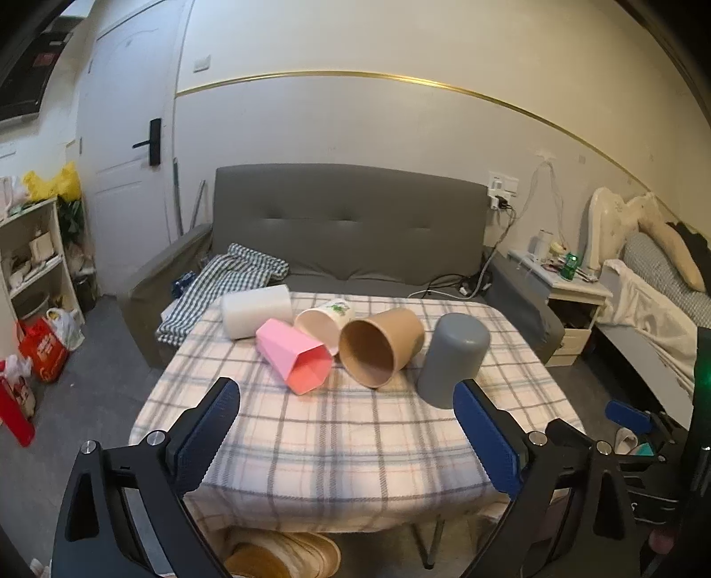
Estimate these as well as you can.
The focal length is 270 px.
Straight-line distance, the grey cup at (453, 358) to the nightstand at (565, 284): 95.6 cm.
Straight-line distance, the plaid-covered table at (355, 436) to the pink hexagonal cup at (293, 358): 10.8 cm.
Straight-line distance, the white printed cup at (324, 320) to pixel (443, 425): 20.0 cm.
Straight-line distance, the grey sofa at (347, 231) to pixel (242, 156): 59.5 cm.
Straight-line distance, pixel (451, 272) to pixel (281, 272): 69.0 cm.
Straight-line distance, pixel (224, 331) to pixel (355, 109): 101.7 cm.
